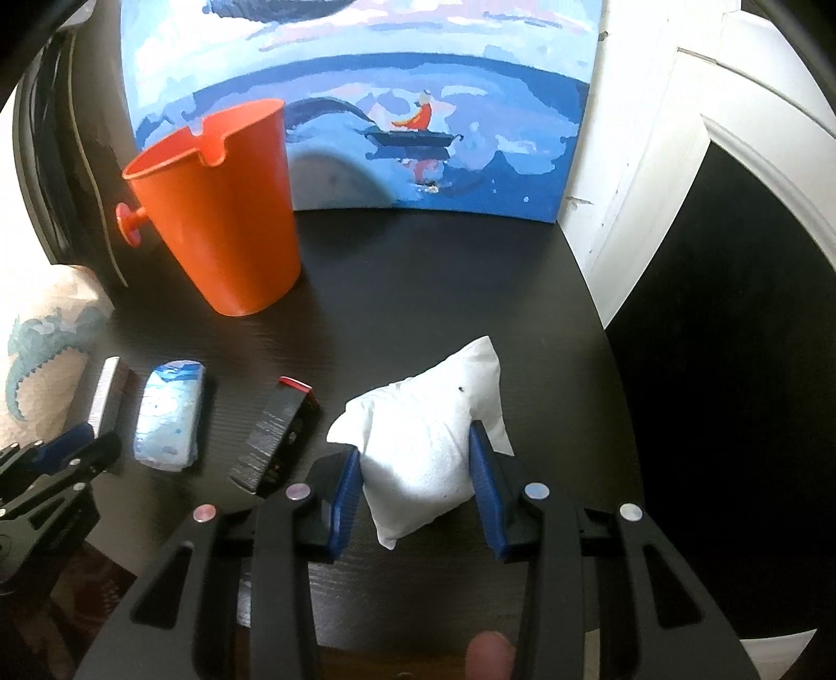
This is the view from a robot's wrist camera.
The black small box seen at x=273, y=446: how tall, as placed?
22 millimeters
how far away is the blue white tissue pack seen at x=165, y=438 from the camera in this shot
162 millimeters
